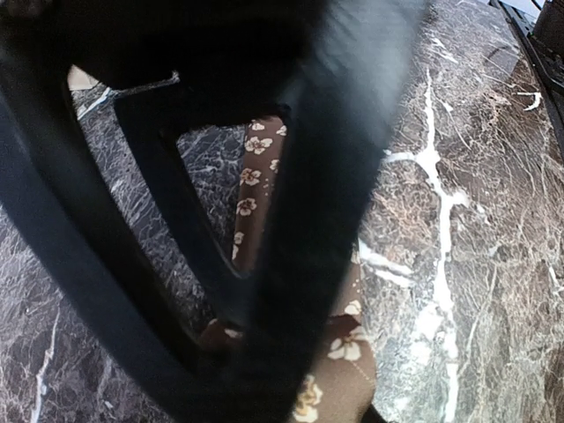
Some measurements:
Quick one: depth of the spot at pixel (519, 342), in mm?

That's 94 mm.

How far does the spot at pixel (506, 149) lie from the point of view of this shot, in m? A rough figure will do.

0.15 m.

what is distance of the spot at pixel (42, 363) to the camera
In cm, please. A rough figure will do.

That's 10 cm.

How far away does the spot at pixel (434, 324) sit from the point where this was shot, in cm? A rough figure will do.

Around 10 cm.

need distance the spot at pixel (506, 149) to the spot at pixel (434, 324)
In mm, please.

approx 128 mm

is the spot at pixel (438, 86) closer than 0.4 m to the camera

Yes

